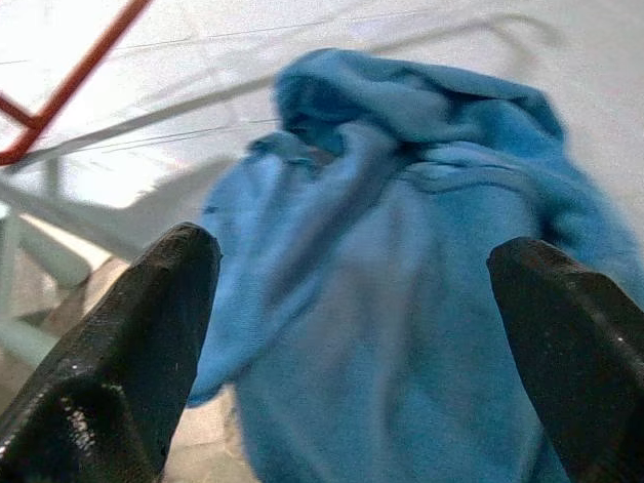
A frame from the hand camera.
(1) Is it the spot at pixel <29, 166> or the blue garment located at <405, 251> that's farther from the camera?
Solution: the spot at pixel <29, 166>
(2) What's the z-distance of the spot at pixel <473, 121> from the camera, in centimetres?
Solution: around 19.8 centimetres
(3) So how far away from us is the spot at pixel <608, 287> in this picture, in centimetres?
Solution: around 7.1 centimetres
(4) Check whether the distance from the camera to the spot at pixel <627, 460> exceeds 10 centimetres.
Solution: nope
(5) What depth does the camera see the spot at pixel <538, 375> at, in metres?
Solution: around 0.082 metres
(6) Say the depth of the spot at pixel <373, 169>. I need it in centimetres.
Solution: around 18.4 centimetres
